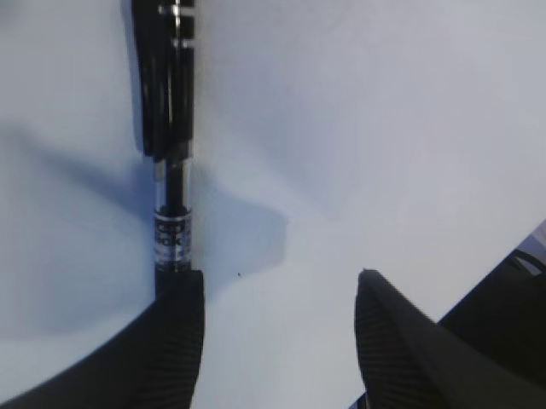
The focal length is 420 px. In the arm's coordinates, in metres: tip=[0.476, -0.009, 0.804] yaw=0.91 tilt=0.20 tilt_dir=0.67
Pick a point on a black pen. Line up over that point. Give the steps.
Black pen: at (164, 25)
Spot straight below the gripper: (263, 244)
Error right in the image ≈ -0.026 m
Error up in the image ≈ 0.072 m
Image right, in the arm's axes = (cos(yaw), sin(yaw)) = (cos(0.91), sin(0.91)) = (0.614, 0.790)
Image up, in the arm's axes = (-sin(yaw), cos(yaw)) = (-0.790, 0.614)
Move = error right × image right + error up × image up = -0.026 × (0.614, 0.790) + 0.072 × (-0.790, 0.614) = (-0.073, 0.024) m
Goal = tip + move = (0.476, -0.009) + (-0.073, 0.024) = (0.403, 0.015) m
Distance to move = √((-0.073)² + 0.024²) = 0.077 m
Lined up already (within 0.02 m)? 0.077 ≥ 0.02, so no
